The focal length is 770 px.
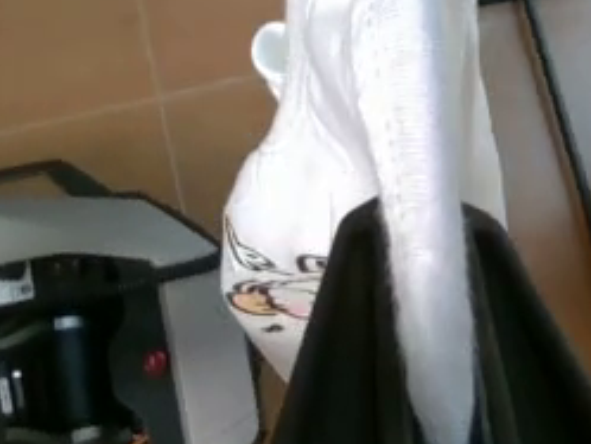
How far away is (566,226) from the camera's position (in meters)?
1.289

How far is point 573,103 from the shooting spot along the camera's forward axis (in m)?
1.326

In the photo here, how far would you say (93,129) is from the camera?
1331 millimetres

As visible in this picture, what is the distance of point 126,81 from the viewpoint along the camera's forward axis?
4.404 ft

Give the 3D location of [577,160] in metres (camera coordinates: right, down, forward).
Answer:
(0.497, -0.108, 1.299)

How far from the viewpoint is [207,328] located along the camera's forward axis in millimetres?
1033

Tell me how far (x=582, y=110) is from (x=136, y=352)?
862 mm

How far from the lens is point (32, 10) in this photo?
4.508ft

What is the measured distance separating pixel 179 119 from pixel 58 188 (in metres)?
0.285

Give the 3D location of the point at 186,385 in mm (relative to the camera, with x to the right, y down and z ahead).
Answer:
(-142, 219, 1023)

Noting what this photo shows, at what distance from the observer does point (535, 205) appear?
1299 millimetres

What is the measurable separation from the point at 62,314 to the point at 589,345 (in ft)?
2.751

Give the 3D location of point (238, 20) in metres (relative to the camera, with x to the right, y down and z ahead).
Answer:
(-0.093, -0.350, 1.351)

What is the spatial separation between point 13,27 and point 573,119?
991 mm

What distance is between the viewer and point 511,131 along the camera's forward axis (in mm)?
1322

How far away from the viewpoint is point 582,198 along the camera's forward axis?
129.0cm
